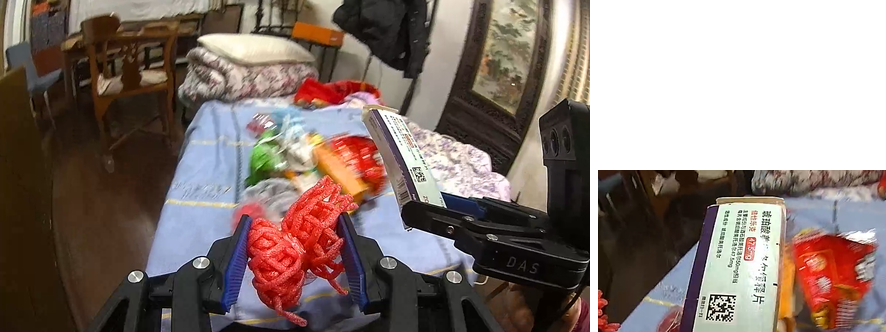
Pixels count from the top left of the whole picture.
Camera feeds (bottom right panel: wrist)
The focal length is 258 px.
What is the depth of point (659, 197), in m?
1.16
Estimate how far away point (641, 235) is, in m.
1.94
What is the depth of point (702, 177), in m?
1.17
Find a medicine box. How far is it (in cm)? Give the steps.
Location: (736, 303)
Edge pixels: (688, 285), (778, 299)
Size in the image = sqrt((778 - 688)^2 + (299 - 285)^2) = 91 px
Physical size ≈ 4.6 cm
Depth = focal length * physical size / size in the image = 258 * 4.6 / 91 = 13.0 cm
